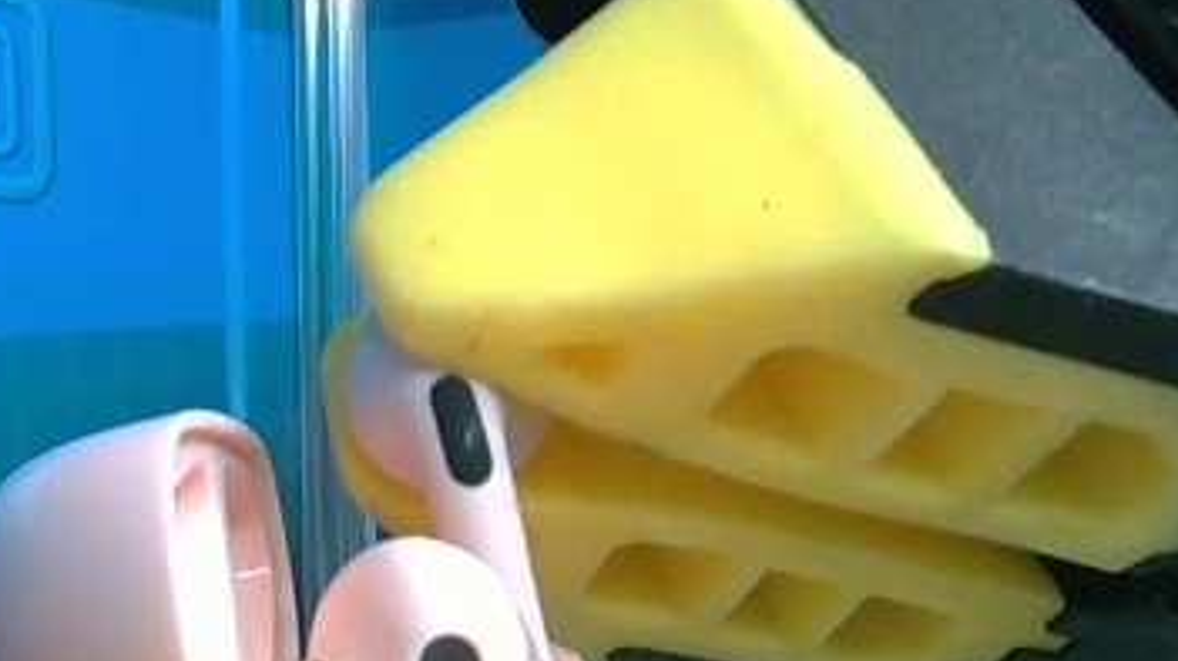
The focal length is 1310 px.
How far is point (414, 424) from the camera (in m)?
0.09
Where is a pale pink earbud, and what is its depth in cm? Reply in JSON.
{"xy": [417, 639], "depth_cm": 6.6}
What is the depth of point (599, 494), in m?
0.10
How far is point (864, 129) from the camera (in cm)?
8.2
